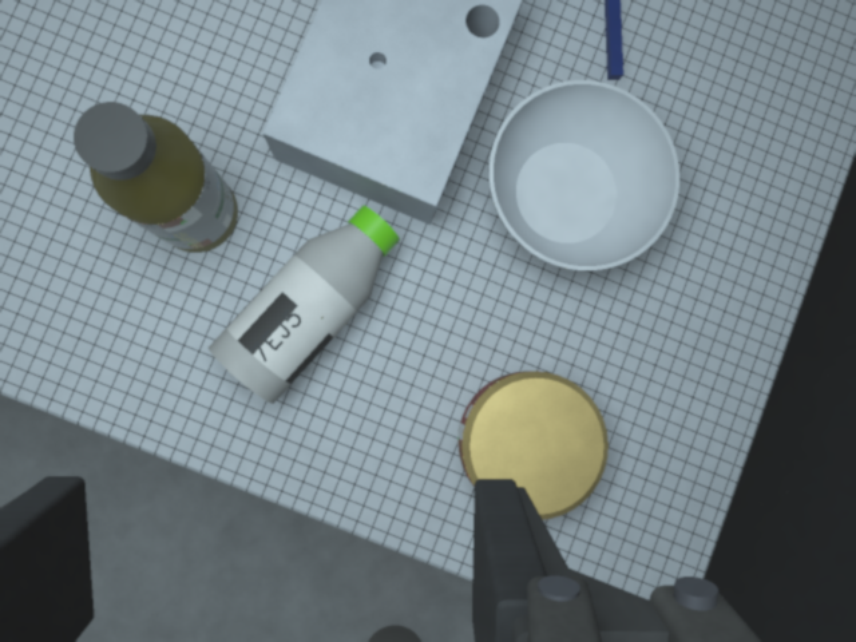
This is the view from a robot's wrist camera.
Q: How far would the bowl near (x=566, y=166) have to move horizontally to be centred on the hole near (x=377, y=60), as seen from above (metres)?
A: 0.133 m
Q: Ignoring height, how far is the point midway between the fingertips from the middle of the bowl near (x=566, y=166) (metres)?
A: 0.193 m
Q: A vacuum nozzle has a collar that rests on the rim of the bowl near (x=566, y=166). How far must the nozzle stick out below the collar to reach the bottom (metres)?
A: 0.043 m
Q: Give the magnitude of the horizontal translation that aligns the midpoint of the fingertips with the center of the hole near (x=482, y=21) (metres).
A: 0.239 m
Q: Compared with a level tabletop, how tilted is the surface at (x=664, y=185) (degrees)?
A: 73 degrees
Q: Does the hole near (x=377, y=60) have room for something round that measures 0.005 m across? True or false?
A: true
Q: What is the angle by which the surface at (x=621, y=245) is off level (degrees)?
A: 64 degrees
